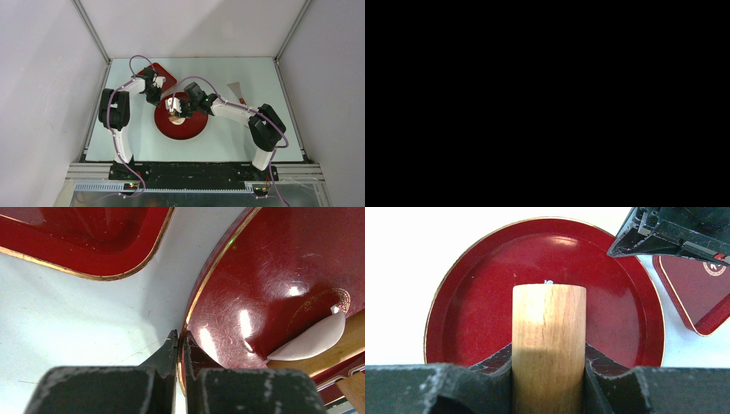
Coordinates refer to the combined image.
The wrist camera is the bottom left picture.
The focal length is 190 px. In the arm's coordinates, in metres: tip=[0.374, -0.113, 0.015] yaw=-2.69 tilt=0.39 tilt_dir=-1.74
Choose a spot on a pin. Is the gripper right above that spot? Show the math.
Pin: at (348, 340)
Where the gripper would land: (181, 333)
Gap right in the image: about 0.143 m
Gap up in the image: about -0.014 m
Image right, in the arm's axes = (cos(yaw), sin(yaw)) = (cos(-2.69), sin(-2.69)) = (-0.900, -0.436)
Image up, in the arm's axes = (-sin(yaw), cos(yaw)) = (0.436, -0.900)
Move = gap right * image right + gap up * image up = 0.143 * (-0.900, -0.436) + (-0.014) * (0.436, -0.900) = (-0.135, -0.050) m
Goal = tip + move = (0.374, -0.113) + (-0.135, -0.050) = (0.239, -0.163) m
Length of the move = sqrt((-0.135)^2 + (-0.050)^2) = 0.144 m
Lined up (within 0.02 m)? 0.144 >= 0.02, so no
